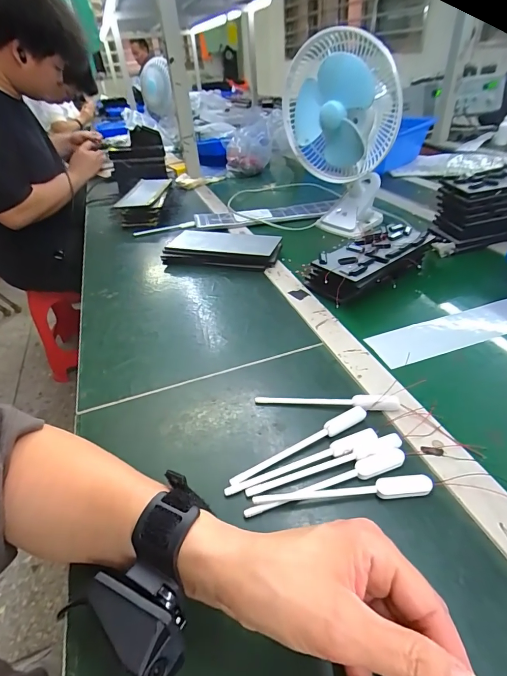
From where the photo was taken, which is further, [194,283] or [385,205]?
[385,205]

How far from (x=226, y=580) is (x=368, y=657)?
72 mm

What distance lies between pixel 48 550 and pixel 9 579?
0.940 m

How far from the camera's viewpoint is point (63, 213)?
110.6 cm

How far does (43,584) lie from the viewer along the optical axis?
923 mm

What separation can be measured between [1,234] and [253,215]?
0.825 meters

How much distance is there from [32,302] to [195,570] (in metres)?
1.425

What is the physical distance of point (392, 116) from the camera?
575 millimetres

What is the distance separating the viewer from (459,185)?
601mm

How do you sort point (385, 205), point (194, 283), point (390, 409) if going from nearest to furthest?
point (390, 409) < point (194, 283) < point (385, 205)

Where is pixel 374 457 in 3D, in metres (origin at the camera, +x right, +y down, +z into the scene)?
(0.106, 0.105, 0.319)

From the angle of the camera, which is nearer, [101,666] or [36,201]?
[101,666]

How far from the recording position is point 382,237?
0.568 metres

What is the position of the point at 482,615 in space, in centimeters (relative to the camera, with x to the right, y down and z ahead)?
(14.8, 17.9, 23.4)

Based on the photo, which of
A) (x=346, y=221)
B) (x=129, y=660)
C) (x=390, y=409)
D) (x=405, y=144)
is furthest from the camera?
(x=405, y=144)

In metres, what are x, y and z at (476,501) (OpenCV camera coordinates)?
(0.177, 0.130, 0.288)

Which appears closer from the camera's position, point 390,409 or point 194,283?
point 390,409

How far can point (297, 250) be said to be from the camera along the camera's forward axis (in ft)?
2.402

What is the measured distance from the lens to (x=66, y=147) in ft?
4.393

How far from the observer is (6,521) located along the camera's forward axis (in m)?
0.258

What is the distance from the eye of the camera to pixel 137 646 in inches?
7.23

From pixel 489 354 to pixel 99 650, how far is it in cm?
45.9

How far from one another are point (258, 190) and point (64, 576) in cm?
112.8
